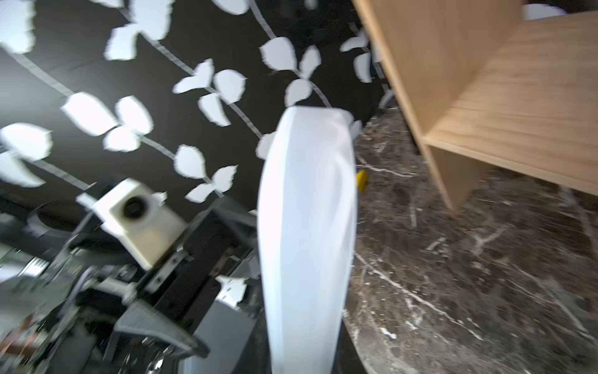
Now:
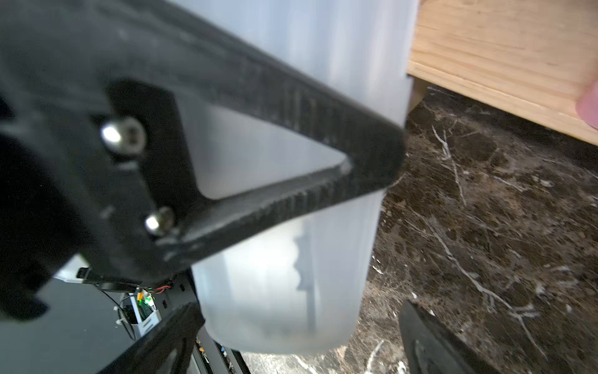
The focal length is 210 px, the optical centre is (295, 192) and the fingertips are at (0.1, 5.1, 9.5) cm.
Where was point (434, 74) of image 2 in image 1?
[482, 156]
